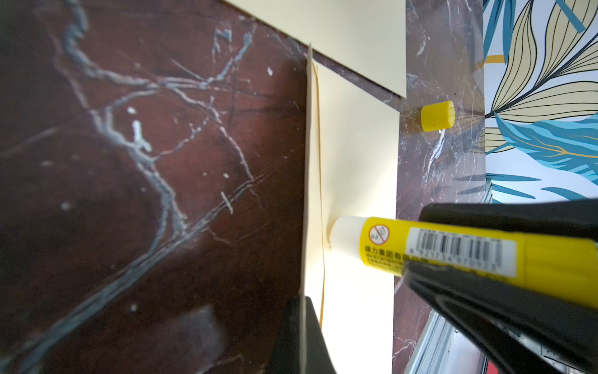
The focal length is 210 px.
[request] Find the distance between the spot at pixel <532, 246> and the camera. Report lengths in inches.
[reply] About 3 in
[request] How much farther from the viewer is the spot at pixel <276, 103> than the spot at pixel <472, 265> (inches)?
[reply] About 1 in
[request] Looking at this photo, what's the depth of the spot at pixel <399, 284> (inches)?
[reply] About 8 in
[request] Can you tell me whether the spot at pixel <367, 92> or the spot at pixel <328, 114> is closer to the camera?
[reply] The spot at pixel <328, 114>
[request] Compute the depth of the spot at pixel <546, 145> in camera coordinates. Report lengths in inches.
[reply] About 19 in
